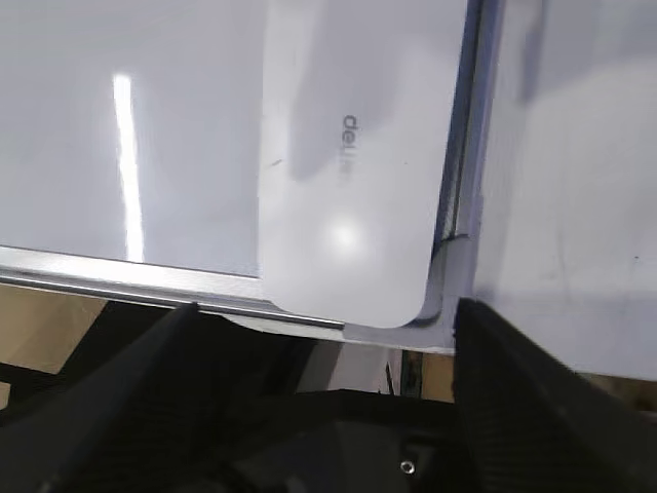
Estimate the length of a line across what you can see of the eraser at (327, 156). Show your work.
True size ≈ 6.0 cm
Edges: (261, 152), (443, 165)
Apparent size = √((443 - 261)² + (165 - 152)²) = 182 px
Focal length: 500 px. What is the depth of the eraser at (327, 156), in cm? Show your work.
Distance = focal length · true size / apparent size = 500 · 6.0 / 182 = 16.5 cm
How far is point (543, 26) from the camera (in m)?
0.18
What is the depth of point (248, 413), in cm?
34.5
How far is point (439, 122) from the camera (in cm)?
15.6
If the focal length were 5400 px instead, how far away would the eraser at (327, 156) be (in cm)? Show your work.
Distance = focal length · true size / apparent size = 5400 · 6.0 / 182 = 178.0 cm
